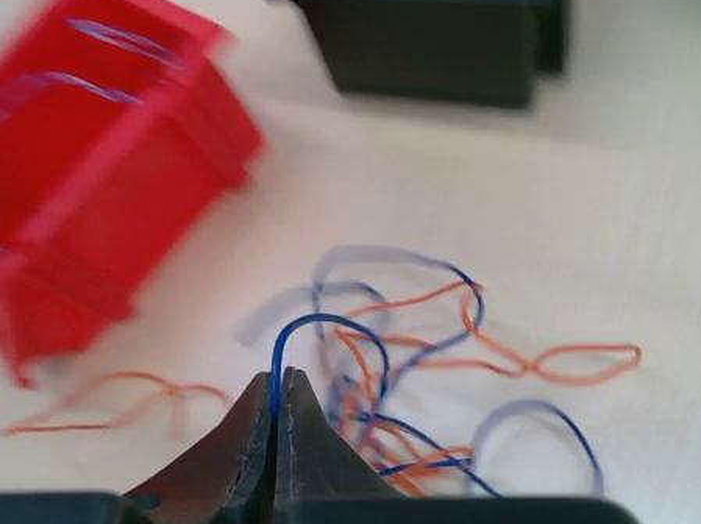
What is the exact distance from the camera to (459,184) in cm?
28.7

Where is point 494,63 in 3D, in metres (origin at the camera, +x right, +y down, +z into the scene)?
(0.059, -0.082, 0.267)

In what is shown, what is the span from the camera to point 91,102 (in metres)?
0.345

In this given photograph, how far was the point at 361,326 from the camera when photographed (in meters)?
0.270

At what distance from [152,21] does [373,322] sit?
16.9 cm

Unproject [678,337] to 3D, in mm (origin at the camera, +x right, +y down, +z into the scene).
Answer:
(120, 28, 234)

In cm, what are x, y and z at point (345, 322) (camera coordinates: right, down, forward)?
(-0.2, 2.7, 27.3)

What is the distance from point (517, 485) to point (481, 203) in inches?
4.76

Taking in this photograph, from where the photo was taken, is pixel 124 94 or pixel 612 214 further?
pixel 124 94

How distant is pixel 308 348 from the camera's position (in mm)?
273

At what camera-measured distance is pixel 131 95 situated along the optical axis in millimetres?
360

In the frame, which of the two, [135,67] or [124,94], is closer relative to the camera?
[135,67]

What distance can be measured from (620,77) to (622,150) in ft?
0.127

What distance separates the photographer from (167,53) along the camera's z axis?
0.955 ft

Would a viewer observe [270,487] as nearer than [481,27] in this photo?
Yes

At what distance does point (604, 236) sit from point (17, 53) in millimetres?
289

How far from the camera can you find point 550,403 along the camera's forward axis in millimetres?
236

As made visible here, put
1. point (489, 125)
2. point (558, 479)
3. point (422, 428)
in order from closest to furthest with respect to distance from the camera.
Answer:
point (558, 479), point (422, 428), point (489, 125)

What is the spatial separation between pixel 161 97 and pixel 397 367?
14.8 cm

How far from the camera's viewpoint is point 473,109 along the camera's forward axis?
0.993ft

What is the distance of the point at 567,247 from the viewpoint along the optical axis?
26.1 centimetres

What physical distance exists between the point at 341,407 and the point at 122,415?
0.109m

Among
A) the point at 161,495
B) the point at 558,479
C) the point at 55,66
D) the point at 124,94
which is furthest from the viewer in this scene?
the point at 124,94
